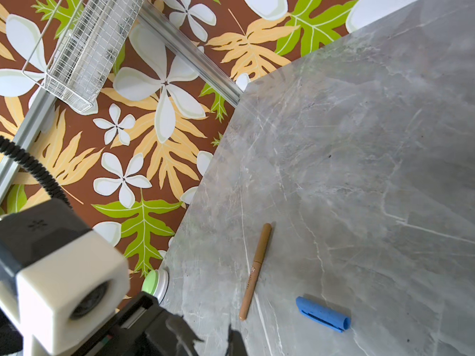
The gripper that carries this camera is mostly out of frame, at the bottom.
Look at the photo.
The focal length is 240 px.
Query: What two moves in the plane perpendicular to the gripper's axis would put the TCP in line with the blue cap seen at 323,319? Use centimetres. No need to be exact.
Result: 13 centimetres to the right, 12 centimetres down
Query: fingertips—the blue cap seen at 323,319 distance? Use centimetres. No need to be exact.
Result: approximately 21 centimetres
